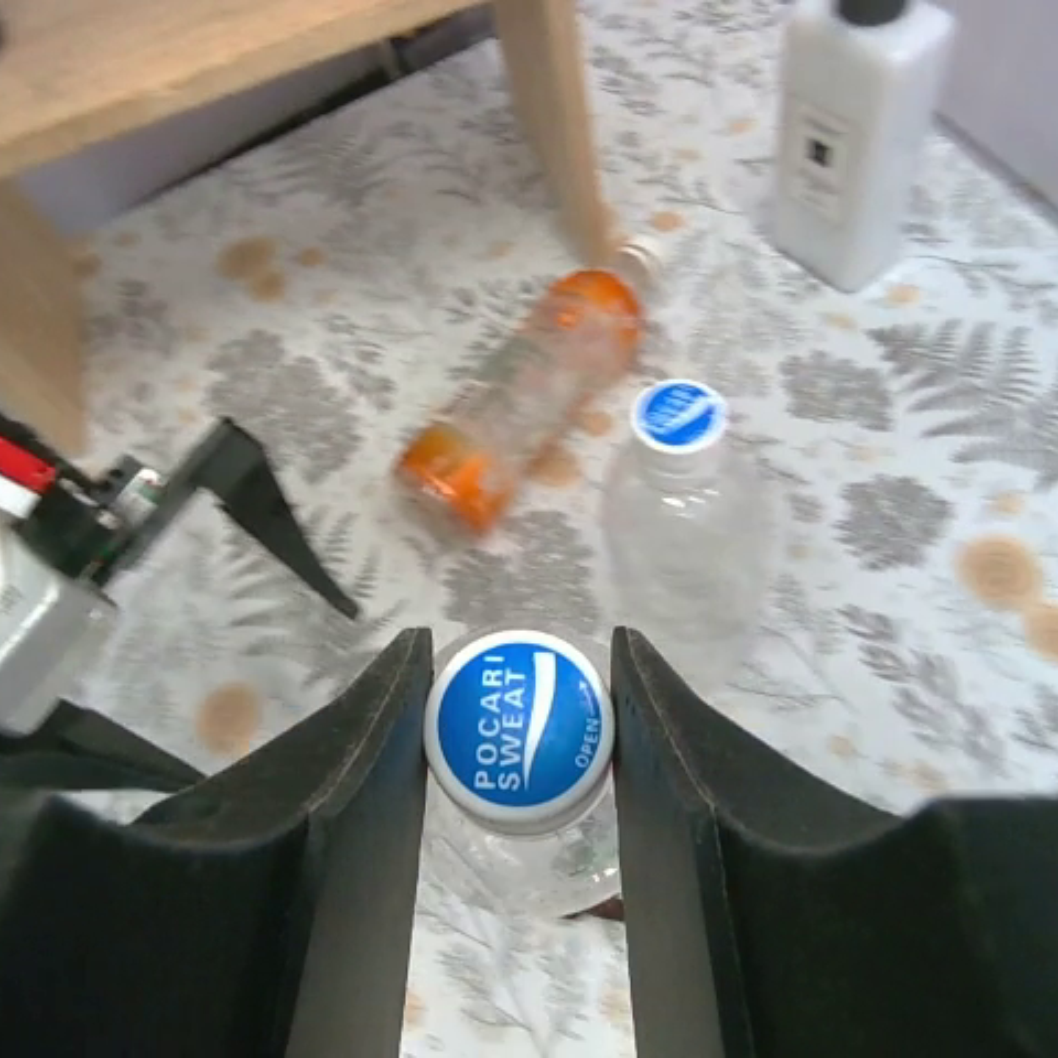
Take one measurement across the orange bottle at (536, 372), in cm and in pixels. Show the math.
Real size ≈ 5.6 cm
Endpoints: (503, 344), (577, 407)
Size in the image = sqrt((577 - 503)^2 + (407 - 344)^2) = 97 px
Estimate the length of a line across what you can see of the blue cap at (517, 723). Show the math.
Real size ≈ 2.9 cm
Endpoints: (517, 631), (517, 834)
Size in the image = 834 - 631 = 203 px
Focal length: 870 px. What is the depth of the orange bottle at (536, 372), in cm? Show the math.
Distance = focal length * real size / size in the image = 870 * 5.6 / 97 = 50.2 cm
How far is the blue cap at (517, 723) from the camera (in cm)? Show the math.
Distance = focal length * real size / size in the image = 870 * 2.9 / 203 = 12.4 cm
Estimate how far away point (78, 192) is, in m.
0.72
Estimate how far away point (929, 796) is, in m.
0.41
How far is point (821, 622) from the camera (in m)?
0.46
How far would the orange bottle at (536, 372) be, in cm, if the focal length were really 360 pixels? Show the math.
Distance = focal length * real size / size in the image = 360 * 5.6 / 97 = 20.8 cm
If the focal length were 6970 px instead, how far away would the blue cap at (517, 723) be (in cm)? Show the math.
Distance = focal length * real size / size in the image = 6970 * 2.9 / 203 = 99.6 cm
